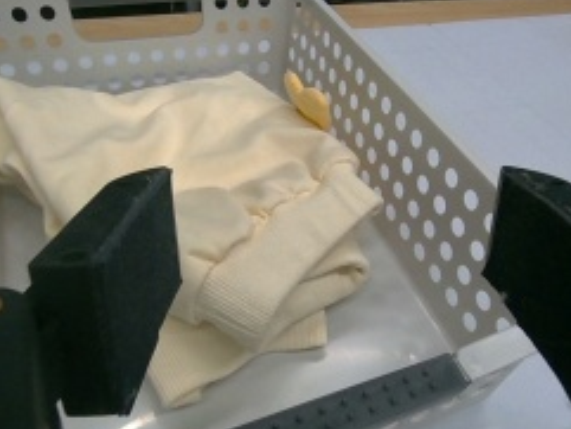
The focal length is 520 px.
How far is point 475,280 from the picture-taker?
21.8 centimetres

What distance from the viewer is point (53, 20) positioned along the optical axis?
309mm

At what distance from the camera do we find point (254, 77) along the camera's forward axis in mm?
375

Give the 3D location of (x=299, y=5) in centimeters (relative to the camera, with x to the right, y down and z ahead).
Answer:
(1.0, -13.6, 34.1)

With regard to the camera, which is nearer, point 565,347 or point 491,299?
point 565,347

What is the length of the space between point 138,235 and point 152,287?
11mm

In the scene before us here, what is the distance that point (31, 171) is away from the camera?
22.7 cm

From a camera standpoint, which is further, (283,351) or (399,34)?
(399,34)

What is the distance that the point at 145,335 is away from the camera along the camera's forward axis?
90mm

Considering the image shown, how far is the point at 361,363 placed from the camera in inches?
9.07

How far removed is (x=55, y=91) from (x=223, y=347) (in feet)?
0.558

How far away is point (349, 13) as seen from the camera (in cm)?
56.0

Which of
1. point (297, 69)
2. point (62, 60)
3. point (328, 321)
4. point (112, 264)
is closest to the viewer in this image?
point (112, 264)

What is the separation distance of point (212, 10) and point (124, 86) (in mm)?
75

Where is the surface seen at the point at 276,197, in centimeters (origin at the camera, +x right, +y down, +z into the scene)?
(-0.4, -0.7, 22.5)

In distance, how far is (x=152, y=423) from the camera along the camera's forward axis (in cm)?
20.3

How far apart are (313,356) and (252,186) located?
0.083 meters
